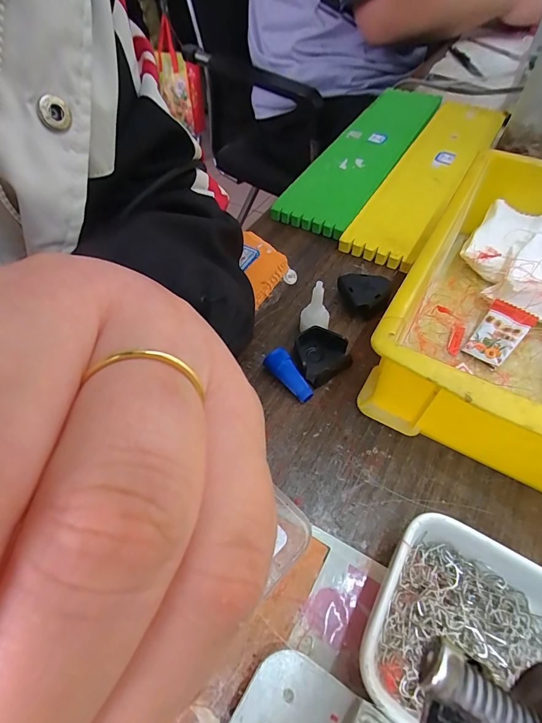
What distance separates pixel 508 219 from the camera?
0.308 m

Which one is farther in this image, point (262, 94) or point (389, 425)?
point (262, 94)

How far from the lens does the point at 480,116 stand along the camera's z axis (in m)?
0.489

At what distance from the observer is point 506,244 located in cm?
29.8

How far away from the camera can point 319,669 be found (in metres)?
0.152

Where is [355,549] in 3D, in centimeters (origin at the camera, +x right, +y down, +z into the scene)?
(4.5, 10.0, 19.6)

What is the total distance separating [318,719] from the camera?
143 mm

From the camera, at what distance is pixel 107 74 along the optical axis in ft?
0.596

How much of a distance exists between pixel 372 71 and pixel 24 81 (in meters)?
0.805

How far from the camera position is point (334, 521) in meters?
0.205

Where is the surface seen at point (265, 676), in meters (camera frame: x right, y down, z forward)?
(-0.002, 0.128, 0.150)

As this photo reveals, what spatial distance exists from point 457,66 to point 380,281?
62.8cm

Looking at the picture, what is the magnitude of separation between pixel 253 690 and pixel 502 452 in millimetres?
164

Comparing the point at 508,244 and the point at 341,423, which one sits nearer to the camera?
the point at 341,423

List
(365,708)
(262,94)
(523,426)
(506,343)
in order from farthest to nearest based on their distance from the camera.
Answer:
(262,94), (506,343), (523,426), (365,708)

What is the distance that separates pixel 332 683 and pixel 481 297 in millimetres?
278

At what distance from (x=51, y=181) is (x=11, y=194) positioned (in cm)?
1.8

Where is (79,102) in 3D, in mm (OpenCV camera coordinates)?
(-88, -119, 169)

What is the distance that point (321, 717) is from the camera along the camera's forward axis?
0.143 meters

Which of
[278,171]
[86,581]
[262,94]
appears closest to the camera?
[86,581]

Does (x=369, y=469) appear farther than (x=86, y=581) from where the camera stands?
Yes

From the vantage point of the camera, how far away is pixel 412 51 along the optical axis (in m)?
0.706

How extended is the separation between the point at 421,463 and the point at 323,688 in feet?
0.412
